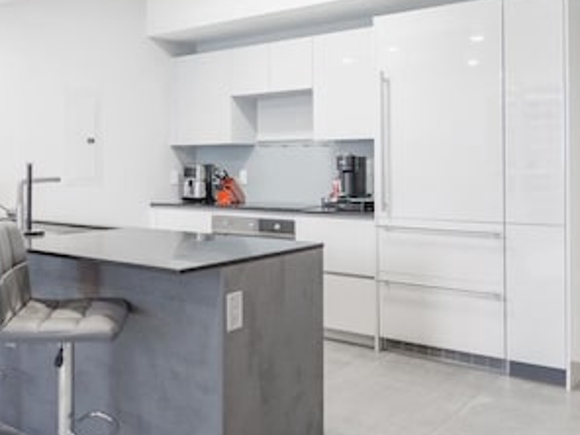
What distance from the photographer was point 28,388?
9.60 ft

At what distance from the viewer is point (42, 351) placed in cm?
285

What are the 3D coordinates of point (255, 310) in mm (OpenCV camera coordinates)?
(-138, 342, 2472)

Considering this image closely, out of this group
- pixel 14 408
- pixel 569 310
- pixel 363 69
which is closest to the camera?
pixel 14 408

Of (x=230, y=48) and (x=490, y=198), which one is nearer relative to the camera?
(x=490, y=198)

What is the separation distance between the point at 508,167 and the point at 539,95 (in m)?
0.44

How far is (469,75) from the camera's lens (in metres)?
4.12

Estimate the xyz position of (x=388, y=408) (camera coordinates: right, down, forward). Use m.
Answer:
(0.48, 0.97, 3.57)

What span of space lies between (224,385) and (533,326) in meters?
2.40

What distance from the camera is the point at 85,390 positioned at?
8.80 ft

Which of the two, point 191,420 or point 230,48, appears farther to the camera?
point 230,48

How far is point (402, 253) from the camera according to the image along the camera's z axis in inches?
175

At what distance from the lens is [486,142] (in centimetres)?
410

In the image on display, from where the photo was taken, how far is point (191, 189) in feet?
18.6

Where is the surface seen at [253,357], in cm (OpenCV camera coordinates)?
(-14, 51, 246)

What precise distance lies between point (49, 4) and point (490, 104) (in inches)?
123

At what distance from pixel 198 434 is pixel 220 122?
11.7 ft

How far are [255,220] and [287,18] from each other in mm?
1577

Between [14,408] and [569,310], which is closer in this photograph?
[14,408]

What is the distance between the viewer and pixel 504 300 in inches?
164

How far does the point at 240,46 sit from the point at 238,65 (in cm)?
45

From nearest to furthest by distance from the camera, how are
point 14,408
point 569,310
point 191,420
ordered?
1. point 191,420
2. point 14,408
3. point 569,310

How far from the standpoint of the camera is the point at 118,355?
2556mm
